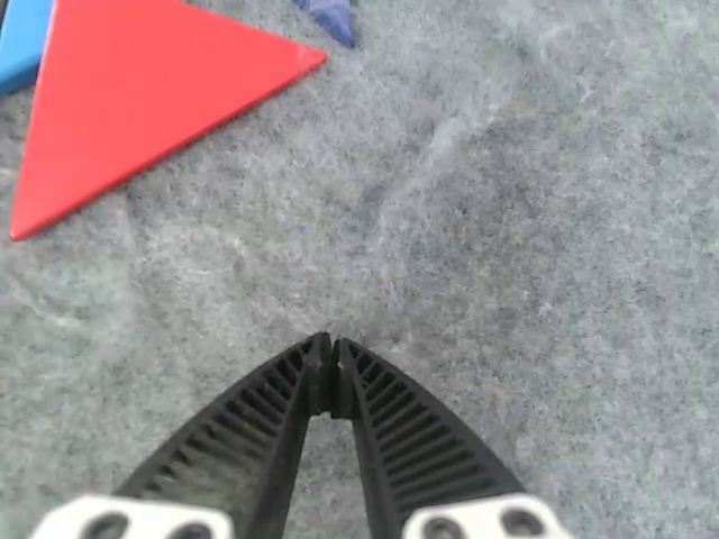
Question: Estimate the distance between the camera and the red triangle @ (124, 101).
(a) 21 centimetres
(b) 13 centimetres
(c) 52 centimetres
(d) 33 centimetres
Answer: b

Question: does pixel (60, 371) sit closer to the lens than pixel (217, 464) does
(a) Yes
(b) No
Answer: b

Question: Is pixel (228, 500) located more distant from the camera compared to pixel (480, 168)?
(a) Yes
(b) No
Answer: b

